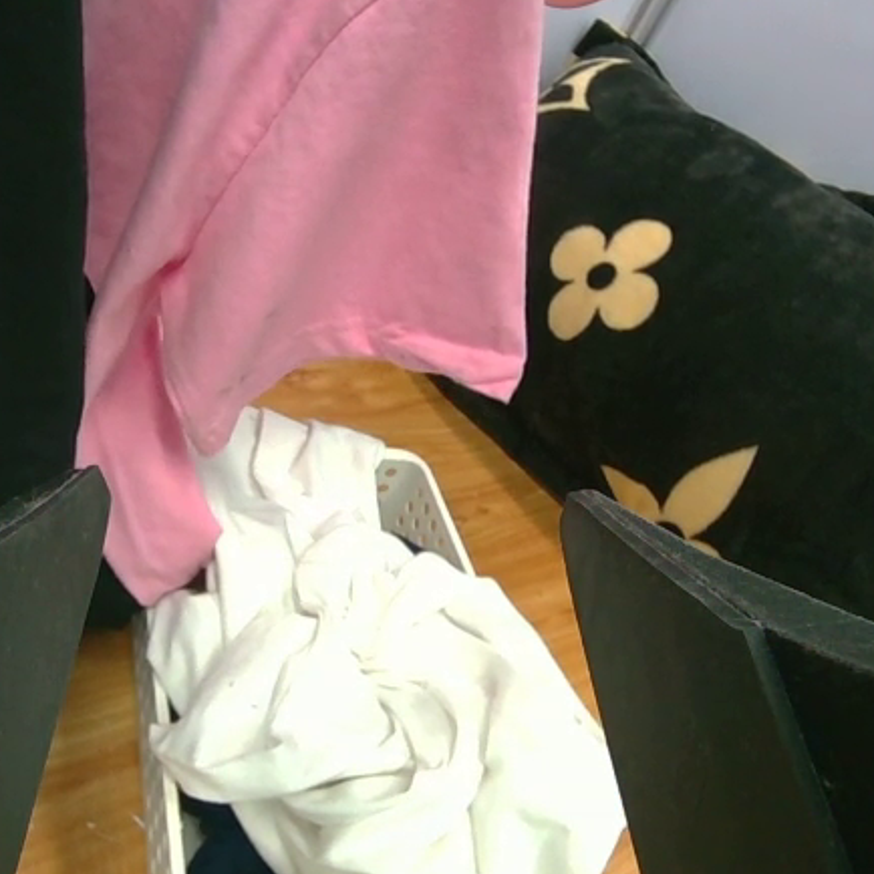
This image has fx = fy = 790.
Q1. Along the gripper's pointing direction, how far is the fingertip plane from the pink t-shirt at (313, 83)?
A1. 7.2 in

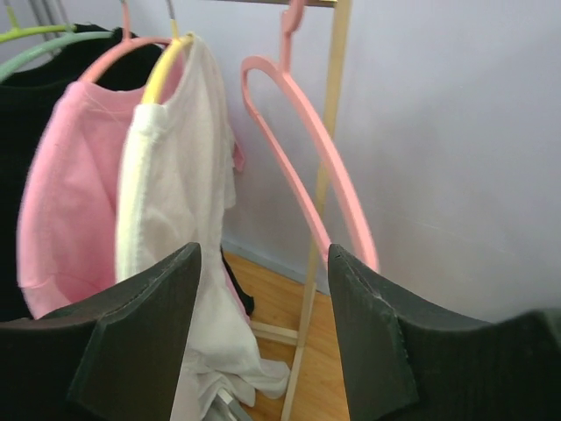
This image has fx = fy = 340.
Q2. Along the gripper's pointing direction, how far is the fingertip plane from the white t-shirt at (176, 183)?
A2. 4.9 in

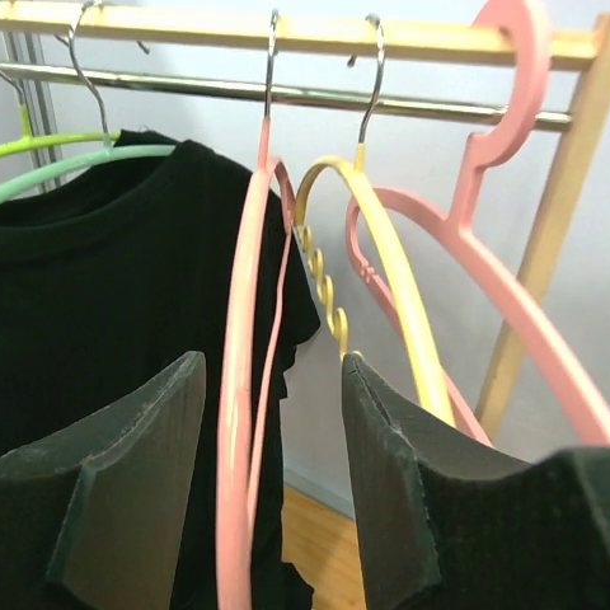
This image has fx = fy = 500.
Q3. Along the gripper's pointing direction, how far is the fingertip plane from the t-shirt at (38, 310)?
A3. 4.1 in

